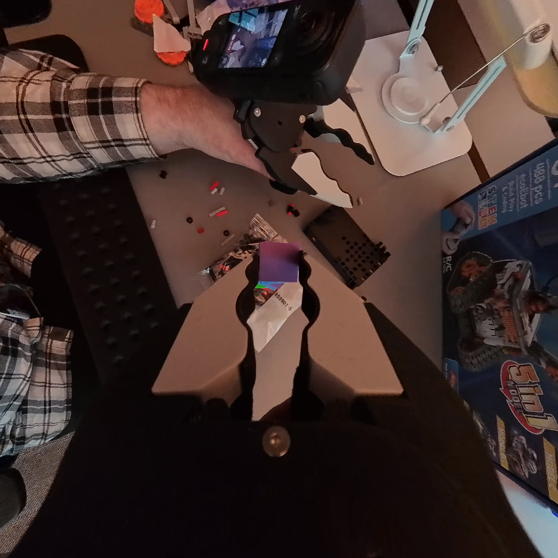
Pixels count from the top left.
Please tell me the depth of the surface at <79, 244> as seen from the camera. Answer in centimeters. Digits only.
27.0
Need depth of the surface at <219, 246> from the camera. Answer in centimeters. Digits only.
31.1
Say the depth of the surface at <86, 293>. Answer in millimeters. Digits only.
266
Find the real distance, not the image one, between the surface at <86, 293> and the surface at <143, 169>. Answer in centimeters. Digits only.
17.1
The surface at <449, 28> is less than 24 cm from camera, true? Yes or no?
No
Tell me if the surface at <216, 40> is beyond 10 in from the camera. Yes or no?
No
